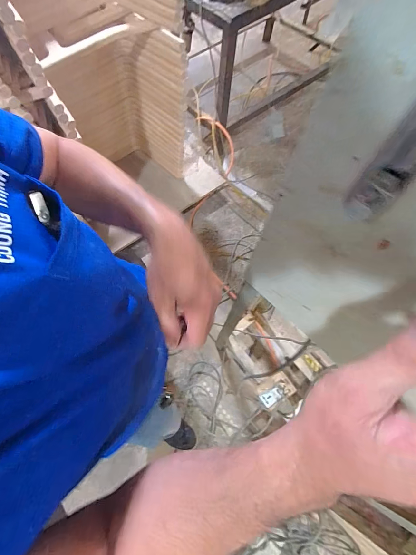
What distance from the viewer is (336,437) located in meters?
0.183

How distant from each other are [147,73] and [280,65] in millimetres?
1414

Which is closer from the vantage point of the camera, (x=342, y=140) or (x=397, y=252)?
(x=342, y=140)

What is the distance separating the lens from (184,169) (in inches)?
60.40

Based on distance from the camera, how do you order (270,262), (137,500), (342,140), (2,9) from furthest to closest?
(2,9) > (270,262) > (137,500) > (342,140)

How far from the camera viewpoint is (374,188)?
0.666ft

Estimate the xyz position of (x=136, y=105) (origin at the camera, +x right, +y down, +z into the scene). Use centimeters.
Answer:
(-39.1, -91.0, 132.3)

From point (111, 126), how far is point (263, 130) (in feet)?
3.316

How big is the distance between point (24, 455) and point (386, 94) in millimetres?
324

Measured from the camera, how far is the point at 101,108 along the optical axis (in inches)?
52.27

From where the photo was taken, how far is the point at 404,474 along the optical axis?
15.9 centimetres

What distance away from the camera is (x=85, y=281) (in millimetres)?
215

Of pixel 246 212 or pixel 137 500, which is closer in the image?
pixel 137 500

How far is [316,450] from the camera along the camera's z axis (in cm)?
19.3

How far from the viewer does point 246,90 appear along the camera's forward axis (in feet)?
6.972

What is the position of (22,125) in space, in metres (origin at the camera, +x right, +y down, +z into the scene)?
(-0.202, -0.166, 0.255)

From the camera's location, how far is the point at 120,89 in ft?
4.136

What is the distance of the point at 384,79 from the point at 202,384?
127.2 centimetres

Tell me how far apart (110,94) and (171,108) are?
1.294 feet

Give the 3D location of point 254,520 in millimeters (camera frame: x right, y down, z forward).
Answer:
(29, 171, 217)

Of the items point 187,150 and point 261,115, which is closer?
point 187,150

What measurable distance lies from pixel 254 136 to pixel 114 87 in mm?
995

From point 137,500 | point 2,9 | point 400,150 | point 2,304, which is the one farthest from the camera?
point 2,9
